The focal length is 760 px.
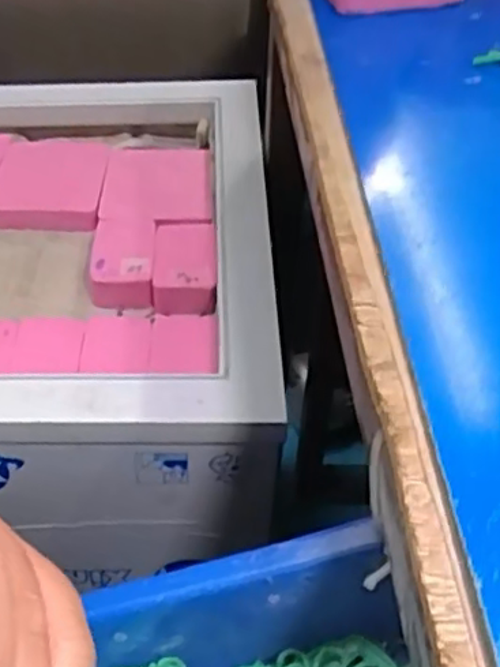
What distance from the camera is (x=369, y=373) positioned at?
25.3 centimetres

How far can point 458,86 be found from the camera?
1.269 ft

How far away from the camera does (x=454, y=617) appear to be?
0.195 meters

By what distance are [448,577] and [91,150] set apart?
565 millimetres

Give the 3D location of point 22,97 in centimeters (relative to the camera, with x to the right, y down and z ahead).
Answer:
(-21.2, -21.8, 70.2)

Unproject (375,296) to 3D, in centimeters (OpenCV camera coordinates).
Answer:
(4.4, -1.3, 27.9)

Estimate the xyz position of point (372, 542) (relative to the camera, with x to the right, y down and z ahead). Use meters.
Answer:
(0.043, 0.074, 0.274)

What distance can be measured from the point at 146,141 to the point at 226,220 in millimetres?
184

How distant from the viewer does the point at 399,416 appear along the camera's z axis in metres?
0.239

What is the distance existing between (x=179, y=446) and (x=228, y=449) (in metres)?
0.029

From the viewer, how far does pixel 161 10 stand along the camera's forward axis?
79.8 cm

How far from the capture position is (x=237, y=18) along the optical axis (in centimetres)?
79.4

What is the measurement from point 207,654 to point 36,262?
365 mm

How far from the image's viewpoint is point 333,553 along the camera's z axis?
0.275m

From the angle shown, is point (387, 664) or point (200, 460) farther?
point (200, 460)

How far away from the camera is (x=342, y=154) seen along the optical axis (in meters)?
0.337

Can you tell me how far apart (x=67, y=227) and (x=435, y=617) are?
1.585 feet

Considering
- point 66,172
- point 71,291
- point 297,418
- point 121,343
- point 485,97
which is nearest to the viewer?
point 485,97

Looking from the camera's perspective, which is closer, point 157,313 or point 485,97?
point 485,97

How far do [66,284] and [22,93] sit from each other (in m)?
0.232

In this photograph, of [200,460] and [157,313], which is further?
[157,313]

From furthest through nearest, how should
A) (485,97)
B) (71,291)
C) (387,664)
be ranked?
(71,291)
(485,97)
(387,664)

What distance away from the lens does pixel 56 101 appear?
704 mm
